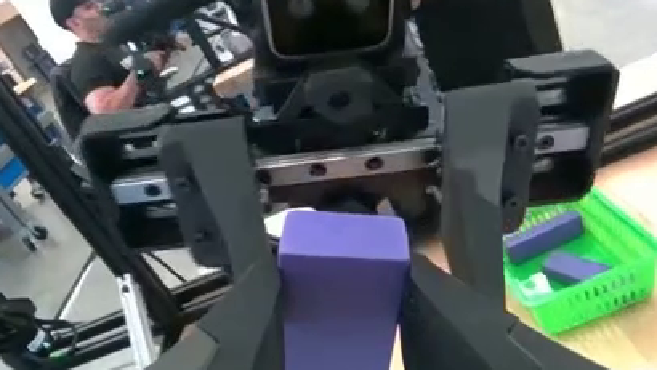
How much extra distance from the camera does the green tray at pixel <595, 289> have compared with the spot at <172, 159>, in cm? Just the number.
25.0

Estimate the distance from the camera to the block at pixel <314, 337>. [cm] Just the number.
10.2

Estimate depth: the spot at <436, 34>. [cm] Just the number.
249.8

Camera-to-spot at <338, 48> range, in cm? Just the number.
18.3

Could you tell me how far apart the green tray at pixel <595, 289> and the spot at <516, 146> really are, in cm? Just the number.
30.6

Am I right that the spot at <255, 268> is closer to the camera than the spot at <516, 146>, or not? Return a boolean.
True

the depth at the spot at <382, 316>, in cm? Just the number.
9.9

Estimate the camera's range to the spot at <343, 361>. [cm] Just the number.
10.5

